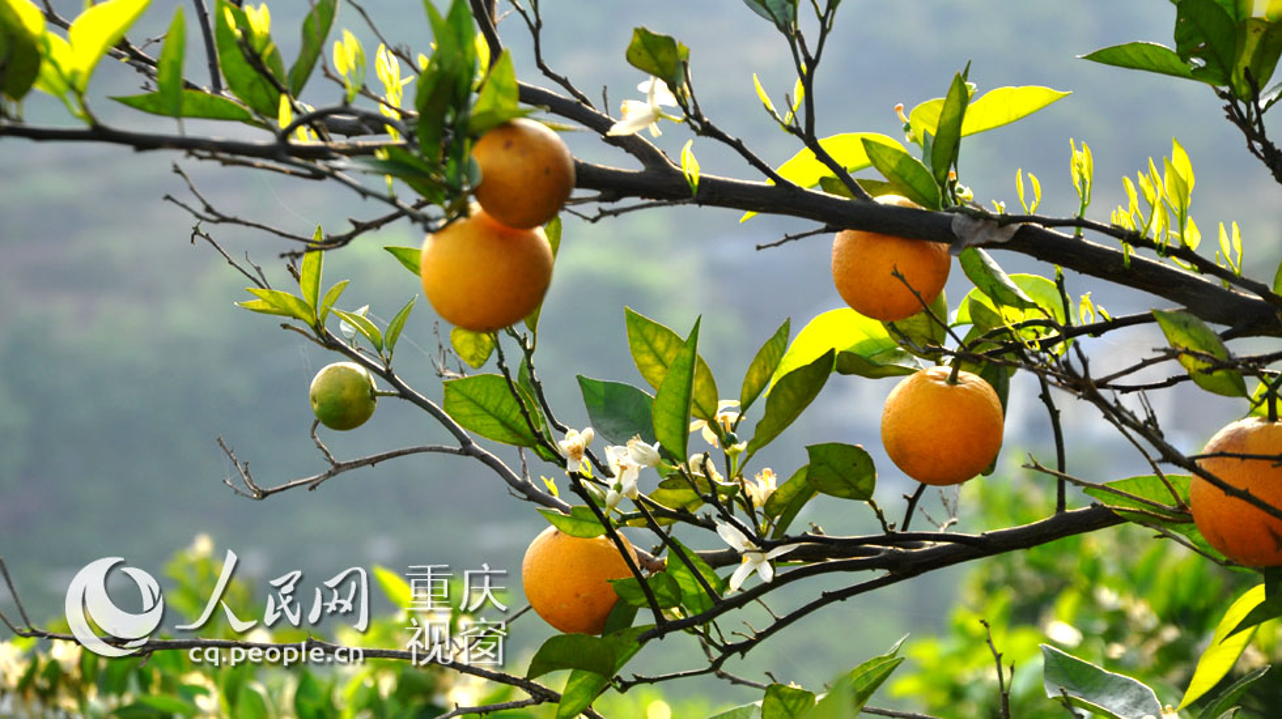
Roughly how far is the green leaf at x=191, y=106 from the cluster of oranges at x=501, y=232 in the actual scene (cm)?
18.4 cm.

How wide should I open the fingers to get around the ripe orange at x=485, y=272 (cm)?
7.3 cm.

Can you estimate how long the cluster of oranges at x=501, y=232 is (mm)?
121 mm.

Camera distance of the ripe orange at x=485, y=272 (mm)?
827 mm.

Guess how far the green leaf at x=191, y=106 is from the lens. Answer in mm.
827 mm.

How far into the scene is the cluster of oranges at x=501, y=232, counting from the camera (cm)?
83.8 cm.

